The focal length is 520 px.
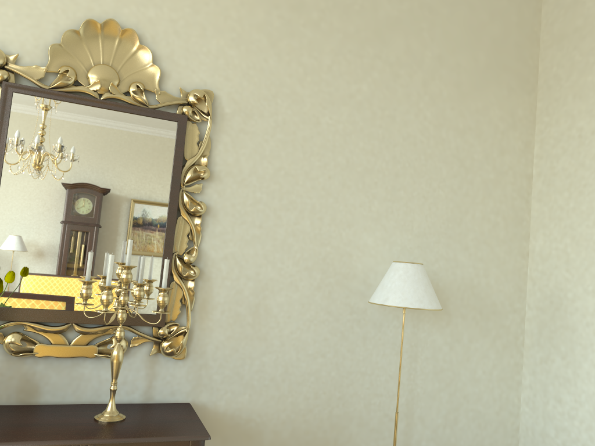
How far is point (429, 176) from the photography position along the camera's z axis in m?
3.16

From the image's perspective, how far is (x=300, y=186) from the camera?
2.84m

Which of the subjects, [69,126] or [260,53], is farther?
[260,53]

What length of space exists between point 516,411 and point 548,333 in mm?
562

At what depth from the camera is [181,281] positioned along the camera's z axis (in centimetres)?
253

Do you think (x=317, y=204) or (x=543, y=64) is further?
(x=543, y=64)

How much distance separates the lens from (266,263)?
2.75m

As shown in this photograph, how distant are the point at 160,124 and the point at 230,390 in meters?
1.39

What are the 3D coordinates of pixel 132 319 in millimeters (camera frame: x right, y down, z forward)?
(-778, 454, 2433)

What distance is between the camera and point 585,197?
3.07m

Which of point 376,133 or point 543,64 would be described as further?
point 543,64

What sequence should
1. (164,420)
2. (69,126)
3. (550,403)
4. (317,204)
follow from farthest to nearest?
(550,403)
(317,204)
(69,126)
(164,420)

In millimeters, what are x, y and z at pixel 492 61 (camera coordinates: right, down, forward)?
(1277, -1060, 3376)

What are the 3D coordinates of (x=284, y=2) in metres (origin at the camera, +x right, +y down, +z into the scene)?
(-0.07, -1.22, 2.85)

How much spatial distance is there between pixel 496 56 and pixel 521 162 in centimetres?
72

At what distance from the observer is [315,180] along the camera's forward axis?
2.87 meters

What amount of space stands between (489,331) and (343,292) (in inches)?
42.2

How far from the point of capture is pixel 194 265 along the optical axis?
2564mm

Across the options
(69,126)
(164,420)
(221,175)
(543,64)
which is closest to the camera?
(164,420)

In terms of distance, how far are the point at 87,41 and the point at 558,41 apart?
2893 millimetres

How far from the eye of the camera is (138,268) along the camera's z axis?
246cm

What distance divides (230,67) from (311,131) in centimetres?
56

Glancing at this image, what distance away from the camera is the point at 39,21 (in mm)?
2392
